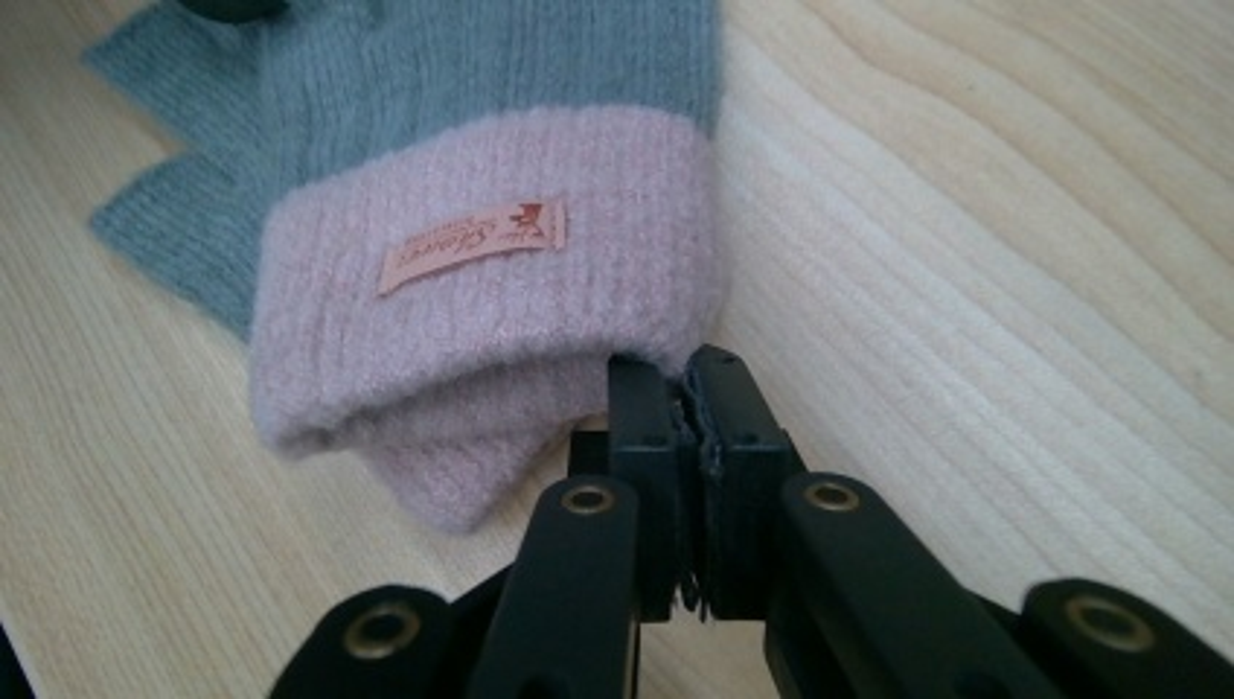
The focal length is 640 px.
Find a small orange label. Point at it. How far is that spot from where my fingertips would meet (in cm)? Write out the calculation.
Where the fingertips would meet: at (666, 386), depth ≈ 11.2 cm
Small orange label: at (510, 225), depth ≈ 11.6 cm
Forward = object depth - fingertip depth = 11.6 - 11.2 = 0.4 cm
Right of the fingertips ≈ -2.8 cm
Down from the fingertips ≈ -2.9 cm
Distance = √(forward² + right² + down²) = √(0.4² + (-2.8)² + (-2.9)²) = 4.1 cm
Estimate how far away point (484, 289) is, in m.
0.110
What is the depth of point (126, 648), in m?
0.129
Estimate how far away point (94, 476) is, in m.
0.139
